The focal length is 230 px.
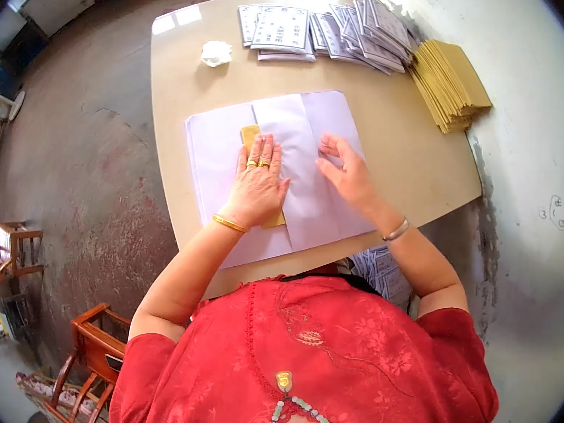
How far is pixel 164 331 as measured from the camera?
0.836ft

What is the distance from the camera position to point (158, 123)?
1.279 feet

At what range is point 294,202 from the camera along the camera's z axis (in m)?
0.397

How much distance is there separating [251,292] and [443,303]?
311 millimetres

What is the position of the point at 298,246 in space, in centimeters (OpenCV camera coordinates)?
(3.0, 6.2, 39.6)

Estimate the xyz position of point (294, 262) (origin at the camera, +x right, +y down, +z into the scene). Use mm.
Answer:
(23, 93, 402)

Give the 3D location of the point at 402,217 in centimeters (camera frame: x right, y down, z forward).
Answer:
(19.1, 0.8, 32.0)

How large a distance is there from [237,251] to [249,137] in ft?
0.681

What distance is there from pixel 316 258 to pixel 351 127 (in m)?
0.265

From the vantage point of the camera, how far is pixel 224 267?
384 millimetres

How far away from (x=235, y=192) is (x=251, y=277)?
15.6 centimetres

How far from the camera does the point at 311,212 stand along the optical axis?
1.315 ft

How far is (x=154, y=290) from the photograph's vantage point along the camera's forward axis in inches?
11.26

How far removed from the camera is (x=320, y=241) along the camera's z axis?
15.89 inches

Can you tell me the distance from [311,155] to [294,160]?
0.109 ft

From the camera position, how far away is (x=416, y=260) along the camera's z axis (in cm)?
31.5

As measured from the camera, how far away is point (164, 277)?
0.296 m

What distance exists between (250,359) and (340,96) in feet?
1.576
